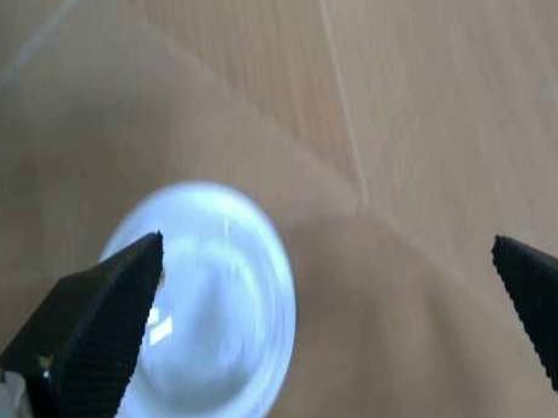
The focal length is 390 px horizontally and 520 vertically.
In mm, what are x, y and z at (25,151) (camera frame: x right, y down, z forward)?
(-155, -26, 240)

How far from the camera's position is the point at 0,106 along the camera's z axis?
0.814ft

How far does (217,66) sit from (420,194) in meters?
0.15

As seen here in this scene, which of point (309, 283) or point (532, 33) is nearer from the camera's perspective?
point (309, 283)

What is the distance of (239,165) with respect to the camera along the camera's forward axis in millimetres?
248

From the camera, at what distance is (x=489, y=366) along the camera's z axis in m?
0.22

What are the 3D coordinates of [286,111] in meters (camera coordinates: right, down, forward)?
(0.005, -0.048, 0.262)

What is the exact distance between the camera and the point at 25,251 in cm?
22.3

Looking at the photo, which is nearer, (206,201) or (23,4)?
(206,201)

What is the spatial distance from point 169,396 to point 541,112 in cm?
28.3

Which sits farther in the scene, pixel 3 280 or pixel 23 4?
pixel 23 4

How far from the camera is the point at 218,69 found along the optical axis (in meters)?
0.27

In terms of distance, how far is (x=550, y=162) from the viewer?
26.1cm

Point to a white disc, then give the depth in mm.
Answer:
[212, 307], 212 mm

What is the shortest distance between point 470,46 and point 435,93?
1.76 inches

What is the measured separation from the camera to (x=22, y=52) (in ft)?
0.85

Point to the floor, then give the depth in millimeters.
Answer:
(447, 104), 271 millimeters

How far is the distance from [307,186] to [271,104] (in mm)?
50

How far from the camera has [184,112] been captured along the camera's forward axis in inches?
10.15
